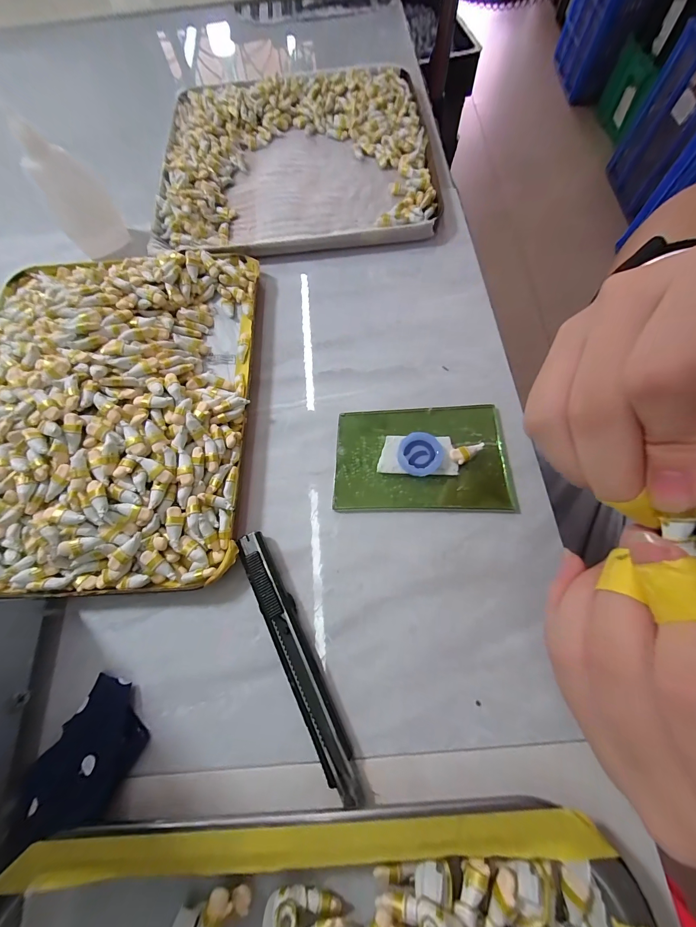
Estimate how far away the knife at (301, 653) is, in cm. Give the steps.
Opposite edges: (249, 534), (357, 809)
Physical span parallel to the image plane ≈ 15.5 cm
Span in the image = √((357 - 249)² + (809 - 534)²) = 295 px
Focal length ≈ 320 px
Depth = focal length · physical span / span in the image = 320 · 15.5 / 295 = 16.8 cm
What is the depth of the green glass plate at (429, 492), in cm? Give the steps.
Opposite edges: (335, 458), (508, 458)
Physical span parallel to the image plane ≈ 10.6 cm
Span in the image = 508 - 335 = 173 px
Depth = focal length · physical span / span in the image = 320 · 10.6 / 173 = 19.6 cm
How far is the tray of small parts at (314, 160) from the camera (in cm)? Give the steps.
Opposite edges: (159, 184), (432, 156)
Physical span parallel to the image plane ≈ 25.0 cm
Span in the image = √((432 - 159)² + (184 - 156)²) = 274 px
Depth = focal length · physical span / span in the image = 320 · 25.0 / 274 = 29.2 cm
